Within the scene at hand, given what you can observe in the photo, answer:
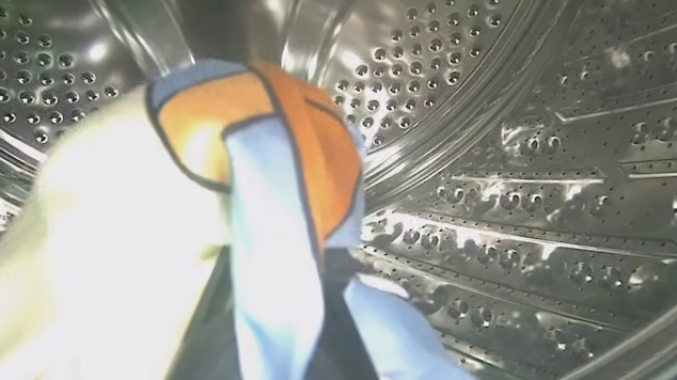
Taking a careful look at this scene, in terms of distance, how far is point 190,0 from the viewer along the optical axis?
0.288 meters

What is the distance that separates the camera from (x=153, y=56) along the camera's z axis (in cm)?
30.2

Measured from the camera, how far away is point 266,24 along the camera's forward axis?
308mm

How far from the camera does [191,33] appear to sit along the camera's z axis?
0.976ft
